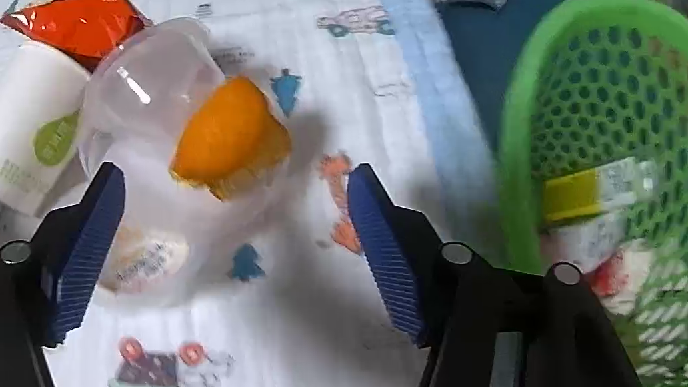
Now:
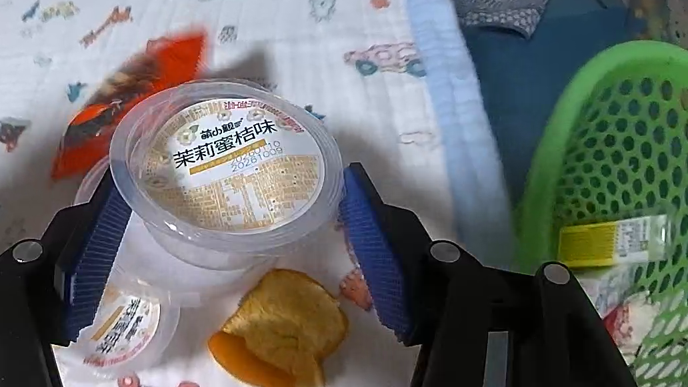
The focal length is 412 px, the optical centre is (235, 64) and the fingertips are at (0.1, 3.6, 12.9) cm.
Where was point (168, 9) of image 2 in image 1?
out of view
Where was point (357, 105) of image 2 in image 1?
[331, 64]
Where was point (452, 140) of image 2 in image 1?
[425, 89]
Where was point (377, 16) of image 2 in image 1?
out of view
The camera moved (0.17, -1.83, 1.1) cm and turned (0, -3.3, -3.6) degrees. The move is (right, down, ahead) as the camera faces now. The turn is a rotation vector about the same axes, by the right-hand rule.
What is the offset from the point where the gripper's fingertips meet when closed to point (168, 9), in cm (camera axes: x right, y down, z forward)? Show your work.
In image 1: out of view, so can't triangulate
Estimated depth ≈ 32.4 cm
Right of the camera ≈ -5.4 cm
Down from the camera ≈ -4.4 cm
Offset = (right, down, depth) - fingertips = (-5.4, -4.4, 32.4) - (0.1, 3.6, 12.9) = (-5.5, -8.0, 19.5) cm
Would the fingertips close on that exact spot? no
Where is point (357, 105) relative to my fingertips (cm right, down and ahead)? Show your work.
In image 1: (331, 64)
Lens distortion: small
Corrected for the turn = (331, 64) rotated by (0, 3.3, 3.6) degrees = (356, 71)
Parallax in y = 71 - 105 = -34 px
Pixels from centre = 71 - 64 = 7 px
Depth = (focal length × move down - pixels from centre × move ahead) / parallax = (412 × (-1.83) - 7 × 1.1) / (-34) = (-753.96 - 7.7) / (-34) = -761.66 / (-34) = 22.4 cm
Right of the camera ≈ 6.8 cm
Down from the camera ≈ 2.3 cm
Offset = (right, down, depth) - fingertips = (6.8, 2.3, 22.4) - (0.1, 3.6, 12.9) = (6.7, -1.3, 9.5) cm
Would the fingertips close on that exact spot? no
